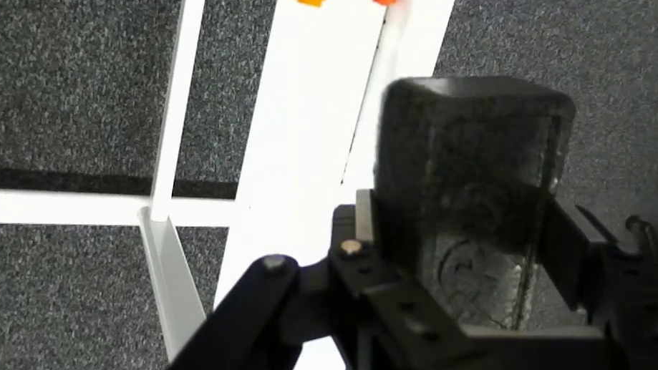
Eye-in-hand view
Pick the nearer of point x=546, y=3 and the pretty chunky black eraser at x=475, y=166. the pretty chunky black eraser at x=475, y=166
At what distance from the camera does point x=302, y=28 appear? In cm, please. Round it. 26 centimeters
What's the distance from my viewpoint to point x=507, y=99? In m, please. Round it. 0.14 meters
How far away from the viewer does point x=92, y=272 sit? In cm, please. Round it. 105 centimeters
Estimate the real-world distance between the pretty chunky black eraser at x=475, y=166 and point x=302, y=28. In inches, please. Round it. 6 inches
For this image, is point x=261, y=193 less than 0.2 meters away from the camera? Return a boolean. false
